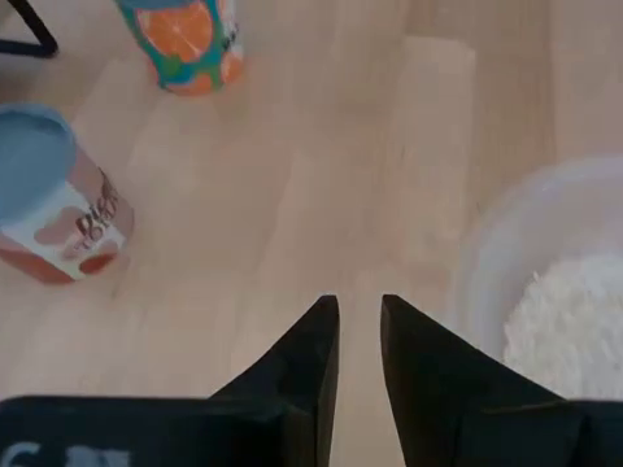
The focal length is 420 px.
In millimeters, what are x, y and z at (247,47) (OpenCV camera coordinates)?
(-42, -123, 279)

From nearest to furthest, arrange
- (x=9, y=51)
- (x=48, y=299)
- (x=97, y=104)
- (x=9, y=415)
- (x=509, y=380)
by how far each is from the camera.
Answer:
(x=9, y=415) < (x=509, y=380) < (x=48, y=299) < (x=97, y=104) < (x=9, y=51)

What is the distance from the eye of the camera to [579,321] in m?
0.18

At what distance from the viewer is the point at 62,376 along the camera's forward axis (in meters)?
0.18

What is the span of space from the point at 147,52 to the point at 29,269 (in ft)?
0.44

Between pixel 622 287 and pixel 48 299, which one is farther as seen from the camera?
pixel 48 299

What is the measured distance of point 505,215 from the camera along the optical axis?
0.16 meters

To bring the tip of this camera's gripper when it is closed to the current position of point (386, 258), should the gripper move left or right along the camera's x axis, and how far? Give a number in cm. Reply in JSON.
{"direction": "right", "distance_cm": 2.4}

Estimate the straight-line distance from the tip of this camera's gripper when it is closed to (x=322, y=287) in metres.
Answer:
0.09

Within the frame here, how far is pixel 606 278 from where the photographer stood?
18.3cm

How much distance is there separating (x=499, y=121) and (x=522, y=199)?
94 mm

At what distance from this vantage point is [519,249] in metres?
0.17

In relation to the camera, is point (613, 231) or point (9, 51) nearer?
point (613, 231)

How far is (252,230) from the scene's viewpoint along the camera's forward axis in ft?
0.70

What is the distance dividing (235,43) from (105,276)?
0.15m

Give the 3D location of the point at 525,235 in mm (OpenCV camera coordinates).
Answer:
(89, 1, 172)

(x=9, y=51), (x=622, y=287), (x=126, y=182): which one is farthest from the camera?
(x=9, y=51)

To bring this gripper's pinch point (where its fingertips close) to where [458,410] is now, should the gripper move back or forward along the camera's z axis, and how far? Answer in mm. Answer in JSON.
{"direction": "back", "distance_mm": 50}

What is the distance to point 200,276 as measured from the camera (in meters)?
0.20

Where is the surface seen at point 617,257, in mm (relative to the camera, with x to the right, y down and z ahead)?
(139, 11, 187)

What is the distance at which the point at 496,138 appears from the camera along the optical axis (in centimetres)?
23.4

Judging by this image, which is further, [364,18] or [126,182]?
[364,18]

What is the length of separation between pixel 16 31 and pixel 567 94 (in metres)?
0.36

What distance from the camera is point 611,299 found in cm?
17.8

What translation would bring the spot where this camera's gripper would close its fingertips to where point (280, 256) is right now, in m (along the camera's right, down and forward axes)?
(-0.027, -0.009, 0.098)

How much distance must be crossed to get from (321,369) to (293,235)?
147 millimetres

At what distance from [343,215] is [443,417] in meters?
0.16
